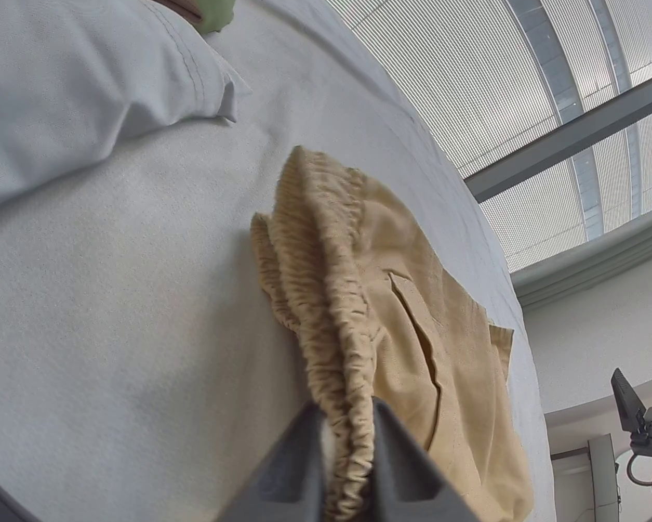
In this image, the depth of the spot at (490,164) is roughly 47 inches.
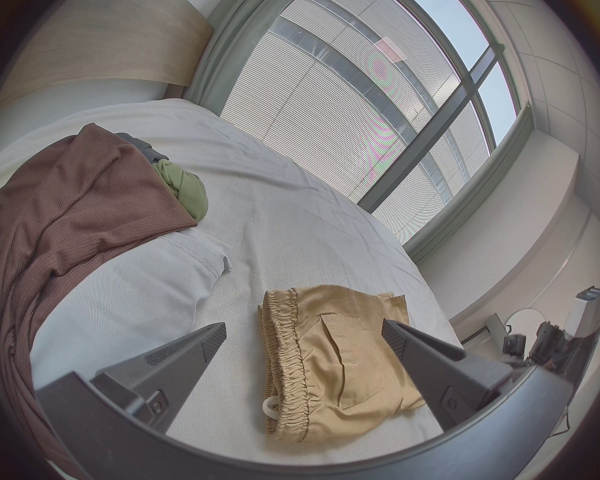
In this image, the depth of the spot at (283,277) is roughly 11 inches.
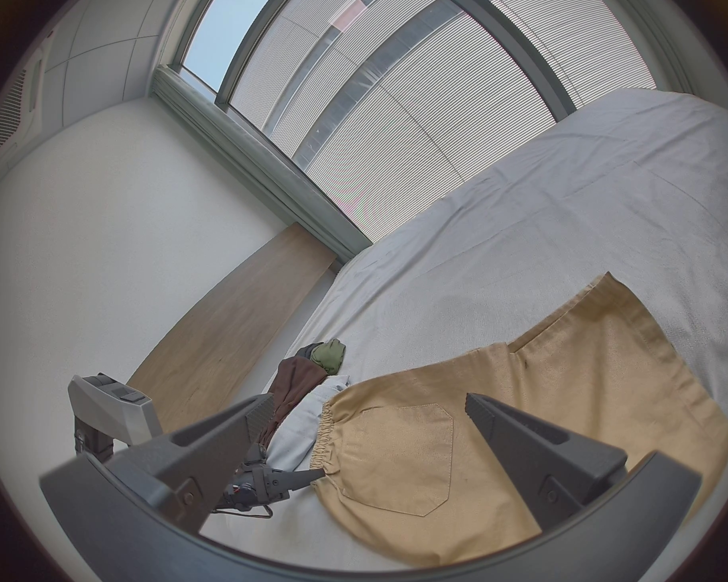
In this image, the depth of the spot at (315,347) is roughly 23 inches.
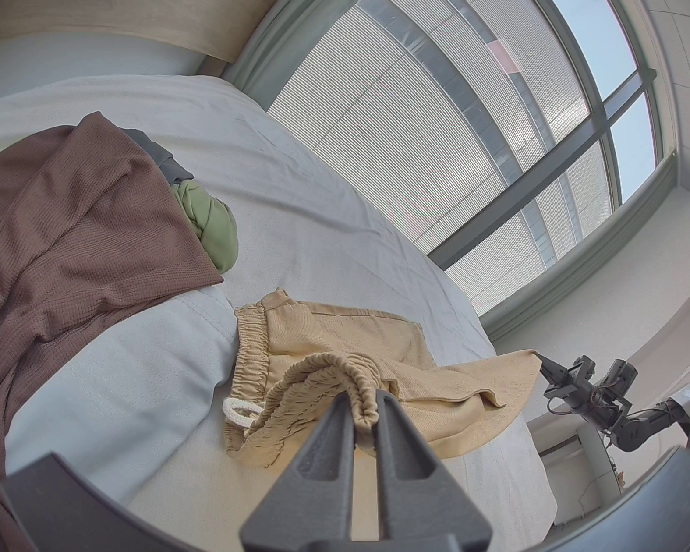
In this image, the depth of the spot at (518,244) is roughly 53 inches.
